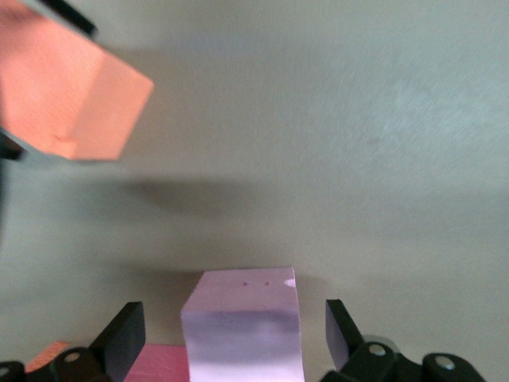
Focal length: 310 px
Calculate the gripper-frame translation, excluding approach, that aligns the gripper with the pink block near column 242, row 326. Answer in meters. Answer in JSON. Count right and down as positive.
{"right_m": 0.004, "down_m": 0.005}
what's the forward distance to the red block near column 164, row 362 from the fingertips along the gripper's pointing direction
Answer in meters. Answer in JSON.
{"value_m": 0.037}
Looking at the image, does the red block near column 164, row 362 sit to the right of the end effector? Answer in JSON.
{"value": false}
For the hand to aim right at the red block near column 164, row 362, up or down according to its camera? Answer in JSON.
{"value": "down"}
